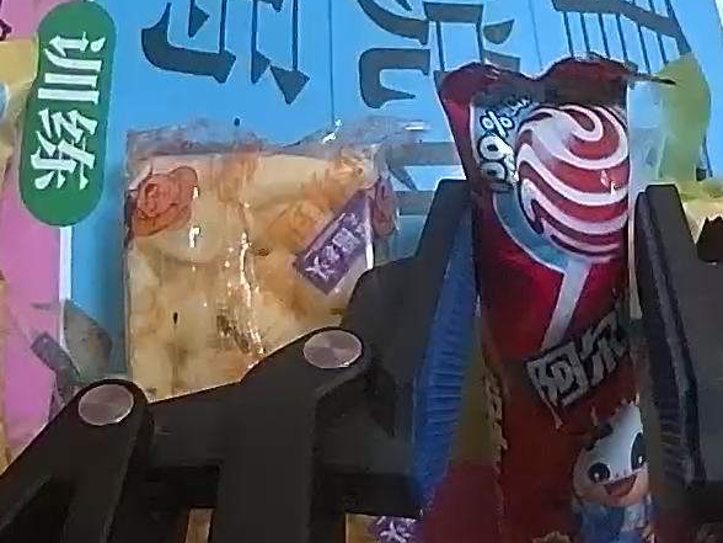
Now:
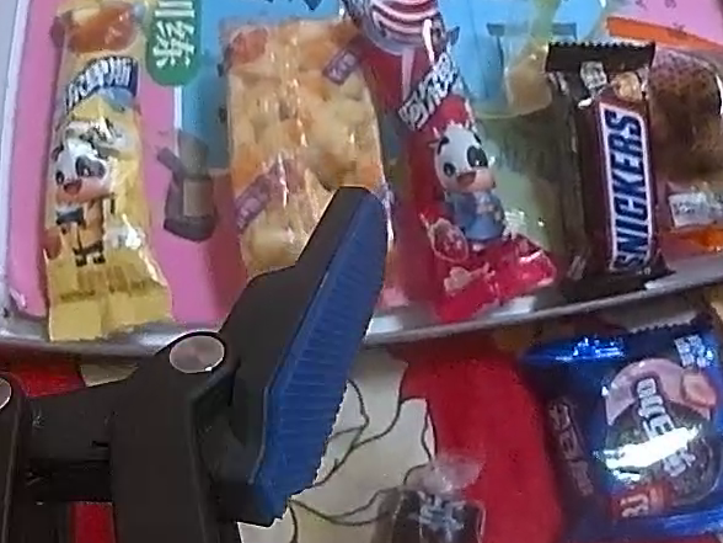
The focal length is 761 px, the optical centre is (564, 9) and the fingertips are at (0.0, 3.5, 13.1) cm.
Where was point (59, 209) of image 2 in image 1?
out of view
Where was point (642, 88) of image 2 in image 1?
out of view
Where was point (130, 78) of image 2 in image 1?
out of view
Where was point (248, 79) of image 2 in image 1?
[163, 265]
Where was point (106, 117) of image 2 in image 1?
out of view
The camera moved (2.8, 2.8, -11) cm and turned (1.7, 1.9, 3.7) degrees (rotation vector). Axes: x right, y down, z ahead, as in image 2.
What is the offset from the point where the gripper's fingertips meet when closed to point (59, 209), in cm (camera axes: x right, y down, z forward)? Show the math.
In image 1: out of view, so can't triangulate
Estimated depth ~ 17.2 cm
Right of the camera ~ -14.0 cm
Down from the camera ~ 5.6 cm
From the fingertips = (right, down, depth) - fingertips = (-14.0, 5.6, 17.2) - (0.0, 3.5, 13.1) = (-14.0, 2.1, 4.1) cm
Between the fingers? no
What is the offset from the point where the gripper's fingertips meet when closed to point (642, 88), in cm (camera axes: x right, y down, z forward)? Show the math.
In image 1: out of view, so can't triangulate
Estimated depth ~ 24.9 cm
Right of the camera = (x - centre x) * depth / focal length = (642 - 564) * 24.9 / 761 = 2.6 cm
Down from the camera = (y - centre y) * depth / focal length = (88 - 9) * 24.9 / 761 = 2.6 cm
From the fingertips = (right, down, depth) - fingertips = (2.6, 2.6, 24.9) - (0.0, 3.5, 13.1) = (2.6, -0.9, 11.8) cm
Between the fingers? no
